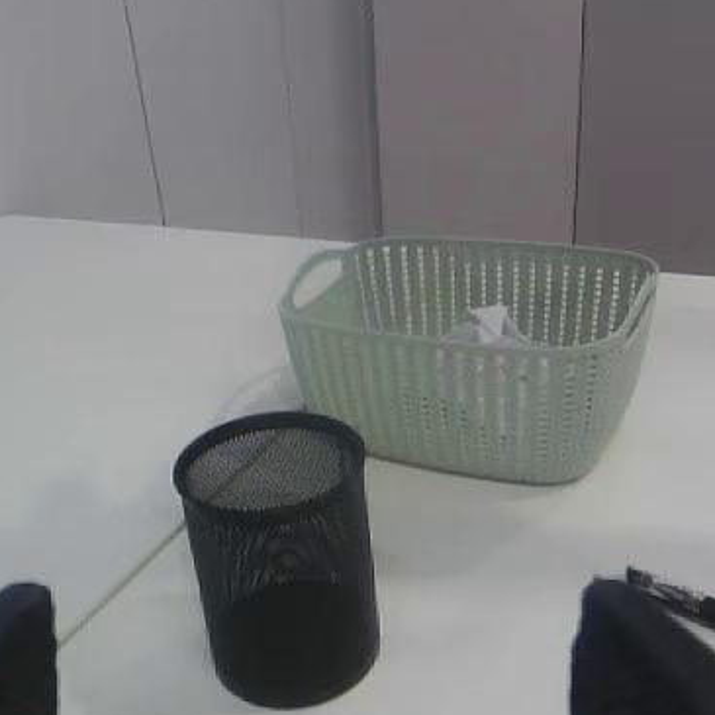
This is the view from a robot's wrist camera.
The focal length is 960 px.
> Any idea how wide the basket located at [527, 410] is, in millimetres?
approximately 203 mm
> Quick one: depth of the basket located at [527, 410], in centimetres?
approximately 52.6 cm
